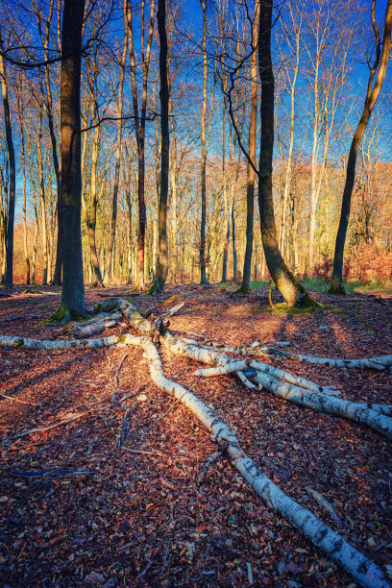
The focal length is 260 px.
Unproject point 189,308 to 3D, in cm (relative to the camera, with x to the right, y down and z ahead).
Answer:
(-19, 46, 803)

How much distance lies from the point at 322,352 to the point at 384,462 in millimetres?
2389

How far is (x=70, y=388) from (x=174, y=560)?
2756 mm

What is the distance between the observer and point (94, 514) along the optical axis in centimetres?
204

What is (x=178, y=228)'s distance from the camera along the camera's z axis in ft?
101

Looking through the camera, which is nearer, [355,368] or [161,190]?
[355,368]

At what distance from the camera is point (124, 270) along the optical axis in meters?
36.9

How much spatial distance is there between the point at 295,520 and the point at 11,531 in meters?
2.03

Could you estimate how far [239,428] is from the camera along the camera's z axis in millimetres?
2951

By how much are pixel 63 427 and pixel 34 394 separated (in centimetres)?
99

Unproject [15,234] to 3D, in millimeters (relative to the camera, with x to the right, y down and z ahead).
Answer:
(-29763, -9762, 43375)

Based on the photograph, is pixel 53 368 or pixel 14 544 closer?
pixel 14 544

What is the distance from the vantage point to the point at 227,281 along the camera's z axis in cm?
2027

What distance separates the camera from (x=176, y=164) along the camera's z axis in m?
20.6

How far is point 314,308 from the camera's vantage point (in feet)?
22.5

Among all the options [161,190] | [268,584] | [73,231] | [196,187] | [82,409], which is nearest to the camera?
[268,584]

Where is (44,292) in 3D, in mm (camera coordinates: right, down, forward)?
(-7074, -67, 12273)

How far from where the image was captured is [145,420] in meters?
3.20

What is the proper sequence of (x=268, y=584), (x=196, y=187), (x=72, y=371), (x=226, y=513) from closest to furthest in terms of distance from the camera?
(x=268, y=584), (x=226, y=513), (x=72, y=371), (x=196, y=187)

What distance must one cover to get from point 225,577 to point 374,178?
23911 mm

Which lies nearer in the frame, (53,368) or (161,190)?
(53,368)

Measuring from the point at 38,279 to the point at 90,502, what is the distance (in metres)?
39.1

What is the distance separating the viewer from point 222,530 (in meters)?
1.92
